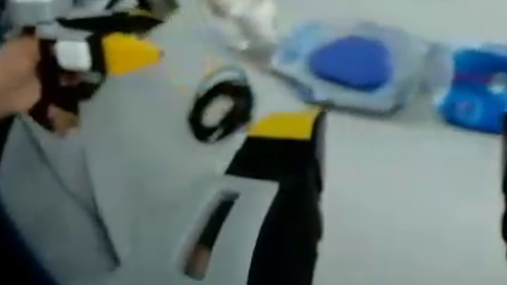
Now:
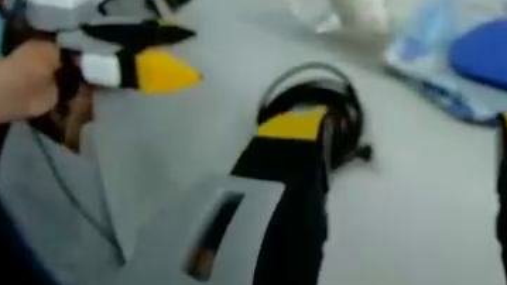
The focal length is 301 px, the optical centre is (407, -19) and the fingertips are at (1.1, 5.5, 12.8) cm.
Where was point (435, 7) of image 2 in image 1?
[306, 28]
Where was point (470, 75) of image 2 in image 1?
[319, 74]
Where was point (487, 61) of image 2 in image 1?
[332, 65]
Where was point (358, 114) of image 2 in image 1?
[246, 99]
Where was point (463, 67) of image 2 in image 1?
[316, 68]
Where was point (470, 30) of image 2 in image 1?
[327, 43]
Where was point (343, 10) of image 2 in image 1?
[247, 31]
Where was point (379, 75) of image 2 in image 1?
[267, 76]
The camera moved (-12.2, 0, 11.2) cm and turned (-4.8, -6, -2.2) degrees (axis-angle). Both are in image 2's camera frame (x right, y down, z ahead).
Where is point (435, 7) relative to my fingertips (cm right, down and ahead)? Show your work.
Same point in image 1: (306, 28)
Lens distortion: small
Without the rotation = (306, 28) rotated by (4.8, 6, 2.2) degrees = (340, -2)
Parallax in x = 340 - 435 = -95 px
Pixels from centre = 340 - 407 = -67 px
Depth = (focal length * move right - pixels from centre * move ahead) / parallax = (301 * (-12.2) - (-67) * 11.2) / (-95) = (-3672.2 - (-750.4)) / (-95) = -2921.8 / (-95) = 30.8 cm
Right of the camera = (x - centre x) * depth / focal length = (435 - 407) * 30.8 / 301 = 2.9 cm
Down from the camera = (y - centre y) * depth / focal length = (7 - (-19)) * 30.8 / 301 = 2.7 cm
Offset = (right, down, depth) - fingertips = (2.9, 2.7, 30.8) - (1.1, 5.5, 12.8) = (1.8, -2.8, 18.0) cm
Between the fingers? no
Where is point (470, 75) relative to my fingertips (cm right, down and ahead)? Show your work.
Same point in image 1: (319, 74)
Lens distortion: too large to triangulate
Estimated depth ~ 23.3 cm
Right of the camera ~ 5.1 cm
Down from the camera ~ 7.7 cm
Offset = (right, down, depth) - fingertips = (5.1, 7.7, 23.3) - (1.1, 5.5, 12.8) = (4.0, 2.2, 10.5) cm
Between the fingers? no
